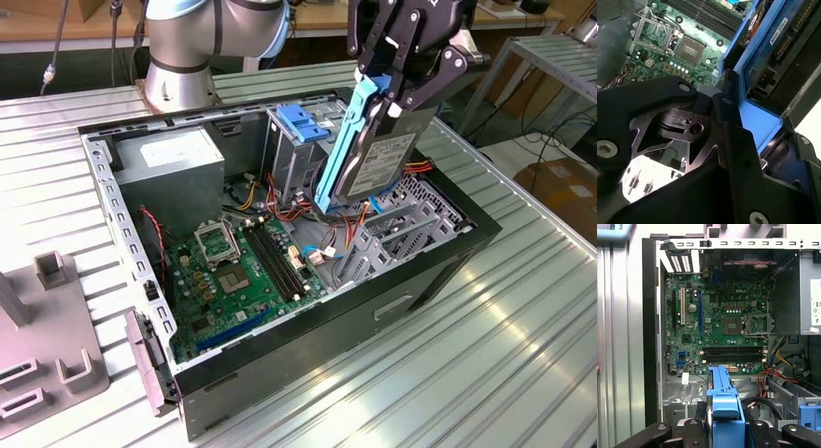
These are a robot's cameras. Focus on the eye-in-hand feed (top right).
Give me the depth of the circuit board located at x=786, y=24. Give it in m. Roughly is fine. 0.13 metres
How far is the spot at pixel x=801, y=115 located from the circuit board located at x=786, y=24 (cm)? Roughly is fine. 20 centimetres
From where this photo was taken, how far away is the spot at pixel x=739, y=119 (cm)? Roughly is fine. 11 centimetres
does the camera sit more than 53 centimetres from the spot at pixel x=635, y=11 Nope
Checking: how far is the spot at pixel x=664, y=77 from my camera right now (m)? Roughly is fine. 0.11 metres
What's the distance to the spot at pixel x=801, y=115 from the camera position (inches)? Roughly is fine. 12 inches
